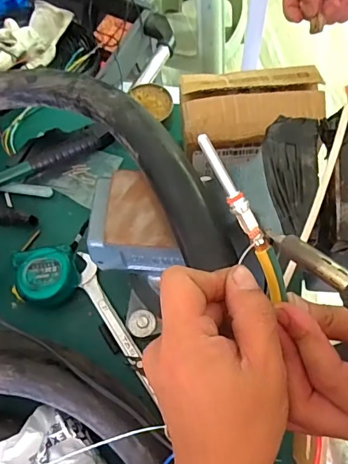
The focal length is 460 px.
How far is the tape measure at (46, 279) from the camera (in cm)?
49.9
